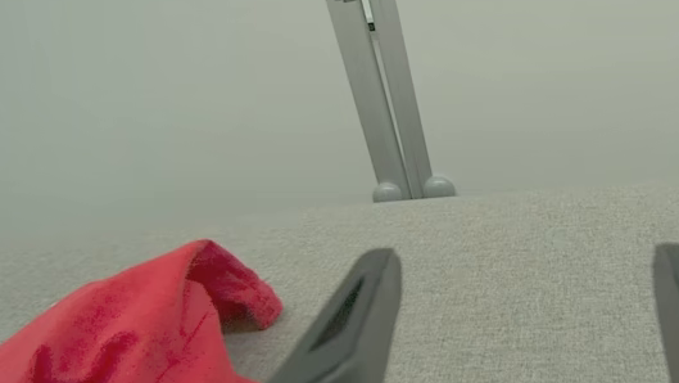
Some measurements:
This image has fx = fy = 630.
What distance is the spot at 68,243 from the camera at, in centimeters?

55.7 cm.

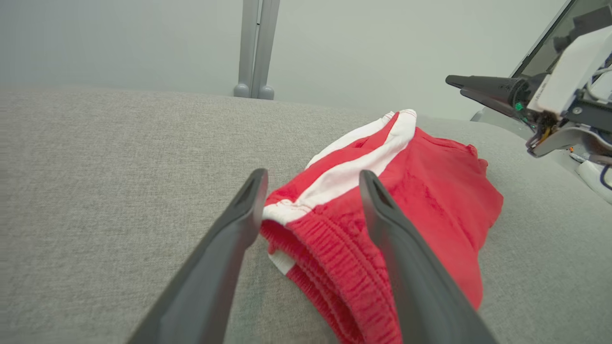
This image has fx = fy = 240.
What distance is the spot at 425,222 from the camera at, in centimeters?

19.1 cm.

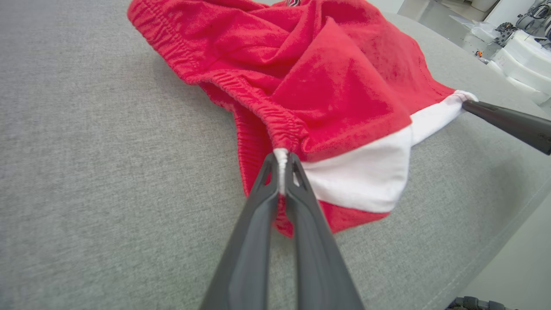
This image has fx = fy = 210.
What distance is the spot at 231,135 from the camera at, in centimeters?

14.7 cm.

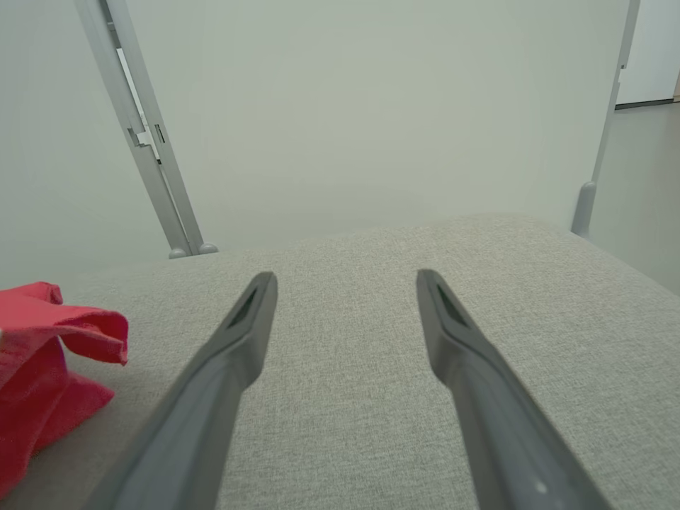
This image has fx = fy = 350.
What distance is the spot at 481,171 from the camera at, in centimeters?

79.2 cm.

